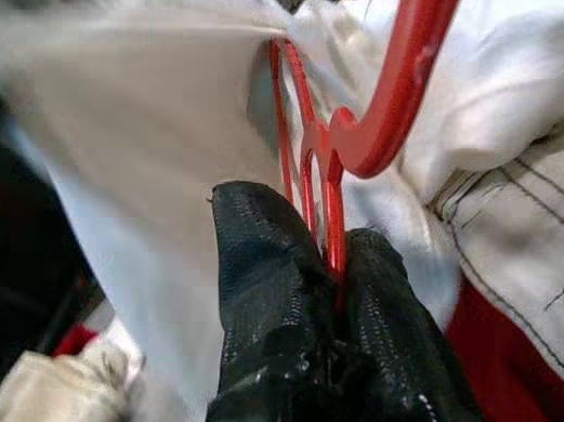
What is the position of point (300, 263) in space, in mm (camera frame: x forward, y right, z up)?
(67, 3, -8)

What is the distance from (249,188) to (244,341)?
3.0cm

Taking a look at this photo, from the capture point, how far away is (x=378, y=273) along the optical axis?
71 mm

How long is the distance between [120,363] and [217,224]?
541 millimetres

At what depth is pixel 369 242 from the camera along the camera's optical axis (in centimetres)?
7.9

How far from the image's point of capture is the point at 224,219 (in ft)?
0.25

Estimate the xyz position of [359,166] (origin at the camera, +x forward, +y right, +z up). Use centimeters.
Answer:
(5.6, 1.0, 0.6)

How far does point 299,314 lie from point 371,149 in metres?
0.02

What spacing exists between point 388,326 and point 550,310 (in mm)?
69

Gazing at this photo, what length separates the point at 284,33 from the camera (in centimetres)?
16.7

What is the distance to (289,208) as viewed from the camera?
83 mm

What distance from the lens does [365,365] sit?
6.0cm

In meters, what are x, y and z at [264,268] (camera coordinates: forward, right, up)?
(0.068, -0.003, -0.009)

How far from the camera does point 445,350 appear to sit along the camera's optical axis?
0.06 meters

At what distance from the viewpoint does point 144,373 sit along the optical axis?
521 mm

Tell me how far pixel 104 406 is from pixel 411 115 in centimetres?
49.7

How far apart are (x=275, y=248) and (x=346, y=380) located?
22 millimetres

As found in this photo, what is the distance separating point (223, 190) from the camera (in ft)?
0.27
